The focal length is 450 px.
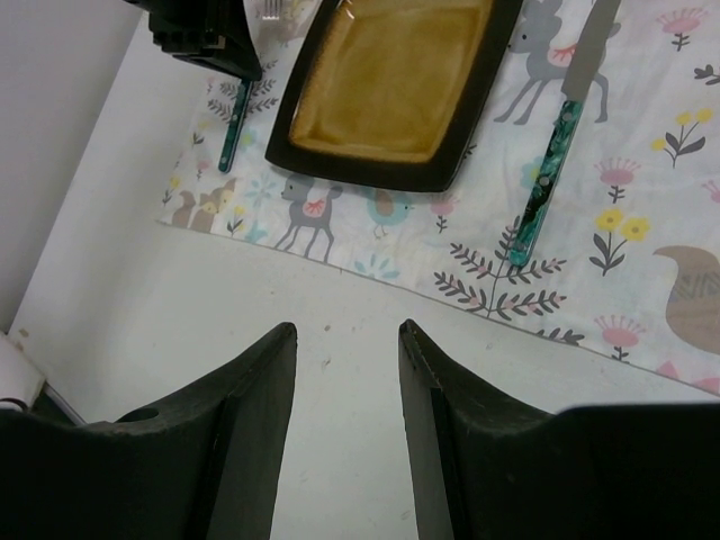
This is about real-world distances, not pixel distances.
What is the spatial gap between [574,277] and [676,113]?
112 millimetres

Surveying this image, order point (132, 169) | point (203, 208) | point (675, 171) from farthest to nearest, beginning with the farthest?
point (132, 169) → point (203, 208) → point (675, 171)

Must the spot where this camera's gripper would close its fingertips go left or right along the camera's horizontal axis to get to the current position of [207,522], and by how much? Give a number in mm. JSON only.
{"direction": "left", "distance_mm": 18}

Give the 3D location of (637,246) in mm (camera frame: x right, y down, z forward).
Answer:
(157, -15, 251)

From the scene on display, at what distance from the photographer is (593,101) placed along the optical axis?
0.283m

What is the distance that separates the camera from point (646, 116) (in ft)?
0.870

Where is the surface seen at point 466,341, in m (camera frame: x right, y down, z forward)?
(0.069, 0.045, 0.294)

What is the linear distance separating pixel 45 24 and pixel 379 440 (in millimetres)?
698

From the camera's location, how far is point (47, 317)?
591 millimetres

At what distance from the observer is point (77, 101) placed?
2.135ft

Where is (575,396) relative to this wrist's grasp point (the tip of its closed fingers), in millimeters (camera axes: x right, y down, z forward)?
(128, 51, 104)

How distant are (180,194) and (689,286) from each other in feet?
1.543

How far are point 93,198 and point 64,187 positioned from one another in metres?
0.111

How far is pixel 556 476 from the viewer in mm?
34

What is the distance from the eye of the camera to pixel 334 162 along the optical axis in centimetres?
36.7

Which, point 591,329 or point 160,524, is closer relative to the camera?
point 160,524

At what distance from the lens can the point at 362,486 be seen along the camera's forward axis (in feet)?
1.007

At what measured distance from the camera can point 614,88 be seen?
278mm

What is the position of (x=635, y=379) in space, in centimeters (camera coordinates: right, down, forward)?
(14.9, 5.8, 24.0)

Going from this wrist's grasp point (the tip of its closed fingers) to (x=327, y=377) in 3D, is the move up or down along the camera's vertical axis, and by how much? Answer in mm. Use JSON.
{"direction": "down", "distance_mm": 61}

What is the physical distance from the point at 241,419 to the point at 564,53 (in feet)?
1.066

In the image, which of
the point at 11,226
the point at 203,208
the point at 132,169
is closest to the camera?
the point at 203,208

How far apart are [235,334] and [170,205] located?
195 mm

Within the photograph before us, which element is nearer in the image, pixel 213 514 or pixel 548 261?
pixel 213 514

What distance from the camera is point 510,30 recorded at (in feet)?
1.014

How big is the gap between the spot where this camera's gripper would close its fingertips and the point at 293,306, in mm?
233
